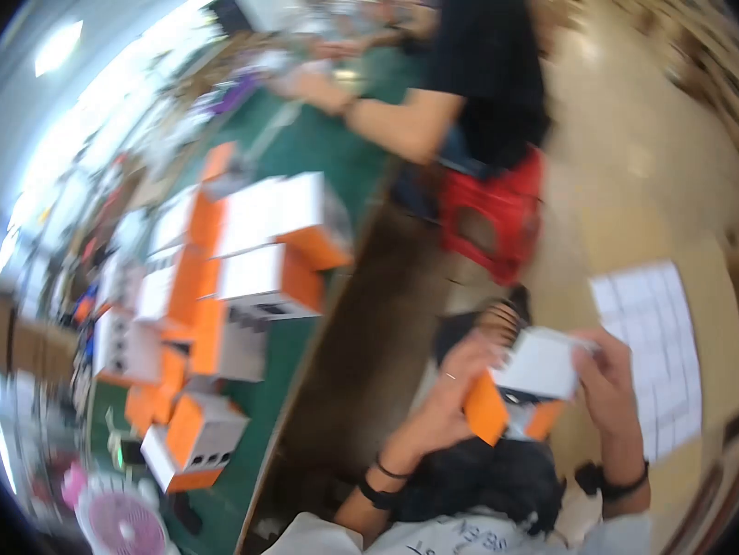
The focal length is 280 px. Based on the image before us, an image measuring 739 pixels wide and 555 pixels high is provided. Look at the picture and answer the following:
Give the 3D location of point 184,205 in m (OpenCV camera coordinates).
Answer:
(-0.313, -0.117, 0.394)

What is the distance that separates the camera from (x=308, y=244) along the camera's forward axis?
370 millimetres

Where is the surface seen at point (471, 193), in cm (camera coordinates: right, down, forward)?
(31.4, -25.8, 81.1)

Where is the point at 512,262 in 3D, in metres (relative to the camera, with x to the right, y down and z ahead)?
(0.544, -0.055, 0.982)

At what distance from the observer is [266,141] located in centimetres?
65.5

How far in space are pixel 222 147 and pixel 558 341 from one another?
0.705 m

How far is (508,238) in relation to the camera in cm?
89.1

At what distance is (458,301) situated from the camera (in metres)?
1.088

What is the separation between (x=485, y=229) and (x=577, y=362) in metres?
0.758

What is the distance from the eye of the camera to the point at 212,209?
419 mm

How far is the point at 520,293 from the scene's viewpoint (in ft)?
3.277

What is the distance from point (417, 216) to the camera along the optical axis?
120.0 centimetres

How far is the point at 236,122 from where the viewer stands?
0.902 m

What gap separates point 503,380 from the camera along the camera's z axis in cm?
23.9
